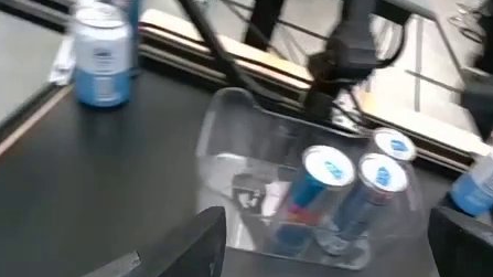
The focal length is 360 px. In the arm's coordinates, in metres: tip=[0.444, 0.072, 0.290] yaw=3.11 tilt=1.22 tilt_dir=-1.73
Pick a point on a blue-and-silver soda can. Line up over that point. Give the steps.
Blue-and-silver soda can: at (103, 34)
Where the gripper would land: below the picture
Gap right in the picture ≈ -0.195 m
Gap up in the picture ≈ 0.340 m
Picture right, in the arm's axes = (cos(yaw), sin(yaw)) = (cos(3.11), sin(3.11)) = (-1.000, 0.032)
Picture up, in the arm's axes = (-sin(yaw), cos(yaw)) = (-0.032, -1.000)
Move = gap right * picture right + gap up * picture up = -0.195 * (-1.000, 0.032) + 0.340 * (-0.032, -1.000) = (0.184, -0.346) m
Goal = tip + move = (0.444, 0.072) + (0.184, -0.346) = (0.628, -0.274) m
Distance to move = sqrt(0.184^2 + (-0.346)^2) = 0.392 m
Lined up already (within 0.02 m)? 0.392 >= 0.02, so no
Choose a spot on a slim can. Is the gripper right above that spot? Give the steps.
Slim can: at (325, 174)
Where the gripper would land: below the picture
Gap right in the picture ≈ 0.070 m
Gap up in the picture ≈ 0.182 m
Picture right, in the arm's axes = (cos(yaw), sin(yaw)) = (cos(3.11), sin(3.11)) = (-1.000, 0.032)
Picture up, in the arm's axes = (-sin(yaw), cos(yaw)) = (-0.032, -1.000)
Move = gap right * picture right + gap up * picture up = 0.070 * (-1.000, 0.032) + 0.182 * (-0.032, -1.000) = (-0.076, -0.180) m
Goal = tip + move = (0.444, 0.072) + (-0.076, -0.180) = (0.368, -0.108) m
Distance to move = sqrt((-0.076)^2 + (-0.180)^2) = 0.195 m
Lined up (within 0.02 m)? 0.195 >= 0.02, so no
